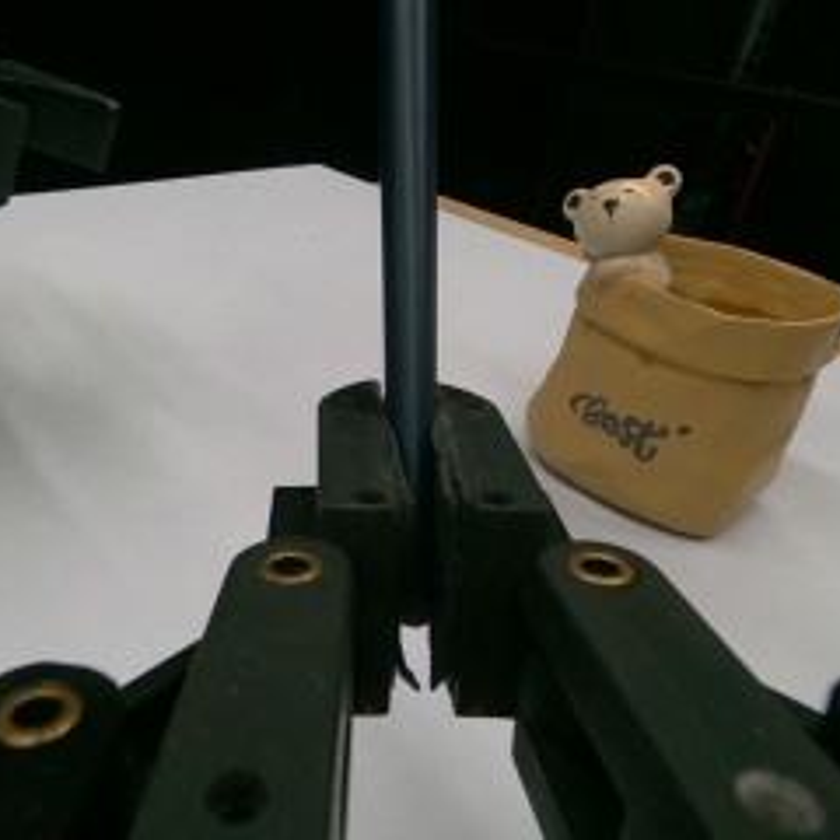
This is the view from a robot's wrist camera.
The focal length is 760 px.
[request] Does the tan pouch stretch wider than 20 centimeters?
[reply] no
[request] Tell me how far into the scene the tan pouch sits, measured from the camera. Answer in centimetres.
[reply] approximately 22.7 centimeters
